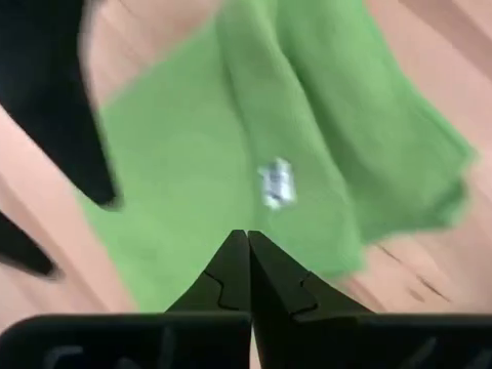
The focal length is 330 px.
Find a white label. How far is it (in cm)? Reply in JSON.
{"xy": [276, 185], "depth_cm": 19.0}
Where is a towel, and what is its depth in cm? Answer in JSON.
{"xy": [203, 174], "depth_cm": 20.6}
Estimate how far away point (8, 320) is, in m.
0.25
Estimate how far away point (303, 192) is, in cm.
18.7
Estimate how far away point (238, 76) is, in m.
0.19
